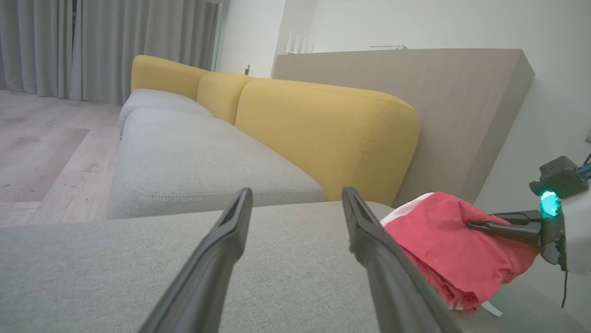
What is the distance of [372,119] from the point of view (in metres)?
0.700

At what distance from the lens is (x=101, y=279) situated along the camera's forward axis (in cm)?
19.7

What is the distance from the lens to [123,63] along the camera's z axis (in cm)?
267.6

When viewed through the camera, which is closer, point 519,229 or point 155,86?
point 519,229

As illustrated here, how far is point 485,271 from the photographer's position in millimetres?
272

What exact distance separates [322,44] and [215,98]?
961 millimetres

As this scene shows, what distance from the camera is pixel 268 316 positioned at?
20.3 cm

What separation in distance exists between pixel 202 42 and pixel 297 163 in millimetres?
3046

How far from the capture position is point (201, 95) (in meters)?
2.248

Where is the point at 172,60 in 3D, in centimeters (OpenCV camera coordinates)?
(-161.4, -153.7, 293.2)

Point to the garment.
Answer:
(439, 240)

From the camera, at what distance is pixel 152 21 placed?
2673 millimetres

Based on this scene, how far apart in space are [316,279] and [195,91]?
2.620 m

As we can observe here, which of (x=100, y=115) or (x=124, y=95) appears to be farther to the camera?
(x=124, y=95)

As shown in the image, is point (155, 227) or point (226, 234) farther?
point (155, 227)

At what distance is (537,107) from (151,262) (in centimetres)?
118.2

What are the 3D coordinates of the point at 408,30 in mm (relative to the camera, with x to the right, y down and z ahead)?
(595, -768, 1161)

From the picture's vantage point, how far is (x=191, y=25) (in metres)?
2.912
